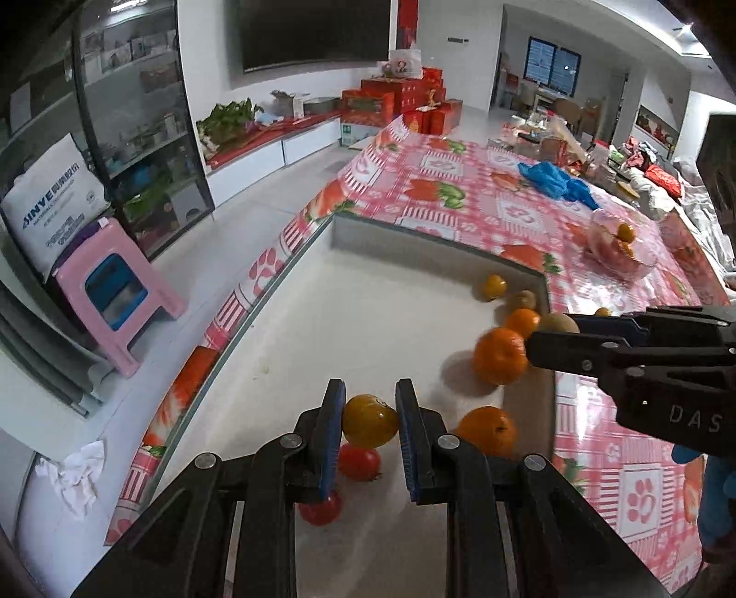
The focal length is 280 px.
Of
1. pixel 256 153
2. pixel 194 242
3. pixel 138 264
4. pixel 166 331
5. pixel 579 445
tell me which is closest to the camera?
pixel 579 445

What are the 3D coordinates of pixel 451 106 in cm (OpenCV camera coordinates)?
(80.2, -206.9, 219.2)

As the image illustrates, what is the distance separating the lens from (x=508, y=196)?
39.2cm

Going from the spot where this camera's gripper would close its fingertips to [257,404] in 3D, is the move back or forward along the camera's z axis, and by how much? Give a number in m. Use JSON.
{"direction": "forward", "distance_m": 0.048}

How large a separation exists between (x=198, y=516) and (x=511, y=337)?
19.2cm

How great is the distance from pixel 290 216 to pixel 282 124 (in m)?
0.773

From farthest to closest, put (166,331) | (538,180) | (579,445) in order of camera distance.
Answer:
(166,331)
(538,180)
(579,445)

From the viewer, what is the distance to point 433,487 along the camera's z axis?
6.6 centimetres

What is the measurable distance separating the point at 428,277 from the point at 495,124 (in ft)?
13.592

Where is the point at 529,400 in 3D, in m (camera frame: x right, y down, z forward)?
(0.119, 0.065, 0.183)

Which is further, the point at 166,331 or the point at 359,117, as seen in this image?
the point at 359,117

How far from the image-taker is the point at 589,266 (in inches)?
11.66

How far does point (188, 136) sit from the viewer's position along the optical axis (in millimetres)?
905

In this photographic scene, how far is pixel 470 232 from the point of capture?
1.038 feet

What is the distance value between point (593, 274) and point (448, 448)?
1.165ft

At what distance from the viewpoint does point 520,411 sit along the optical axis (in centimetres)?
18.0

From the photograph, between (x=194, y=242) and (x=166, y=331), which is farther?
(x=194, y=242)

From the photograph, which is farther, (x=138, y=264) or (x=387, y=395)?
(x=138, y=264)

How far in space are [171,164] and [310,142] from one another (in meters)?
0.981

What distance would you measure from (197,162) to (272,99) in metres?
0.843

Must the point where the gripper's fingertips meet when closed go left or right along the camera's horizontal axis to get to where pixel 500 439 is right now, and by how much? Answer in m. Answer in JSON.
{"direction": "right", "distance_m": 0.073}

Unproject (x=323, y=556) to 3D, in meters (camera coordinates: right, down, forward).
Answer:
(-0.028, 0.139, 0.118)

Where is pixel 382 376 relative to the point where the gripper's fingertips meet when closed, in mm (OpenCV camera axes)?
(8, 8, 66)

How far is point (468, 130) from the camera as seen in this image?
2.565 meters

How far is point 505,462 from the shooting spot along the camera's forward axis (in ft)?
0.233

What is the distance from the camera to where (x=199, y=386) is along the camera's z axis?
0.156 metres

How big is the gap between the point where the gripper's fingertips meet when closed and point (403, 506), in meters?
0.082
